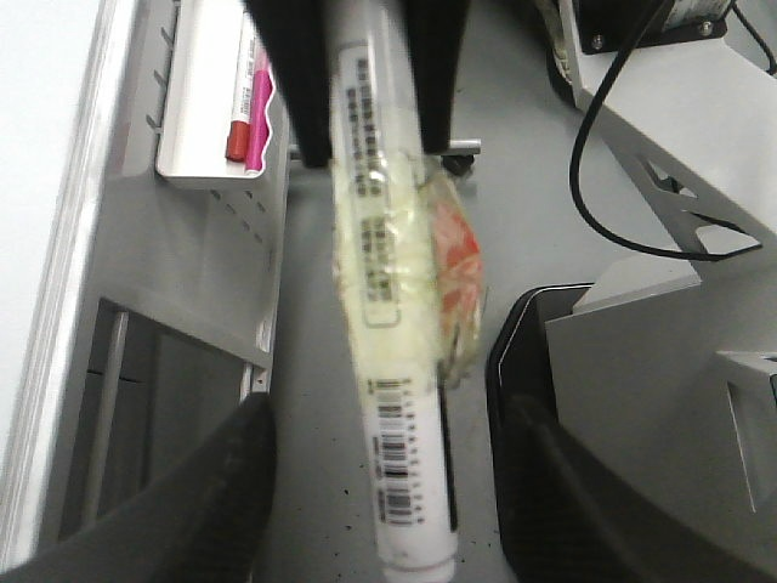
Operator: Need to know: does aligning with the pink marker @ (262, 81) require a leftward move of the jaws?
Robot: yes
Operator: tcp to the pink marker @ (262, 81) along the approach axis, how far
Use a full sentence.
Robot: The along-axis distance from the fingertips to the pink marker @ (262, 81) works out to 16.7 in.
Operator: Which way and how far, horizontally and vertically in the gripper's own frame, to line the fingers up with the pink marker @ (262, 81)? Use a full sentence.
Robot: Aligning the claw with the pink marker @ (262, 81) in gripper coordinates takes 3.9 in to the left and 1.6 in up.
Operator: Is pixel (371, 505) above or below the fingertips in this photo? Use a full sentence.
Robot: Pixel (371, 505) appears below the fingertips in the photo.
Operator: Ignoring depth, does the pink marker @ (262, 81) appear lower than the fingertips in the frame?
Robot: No.
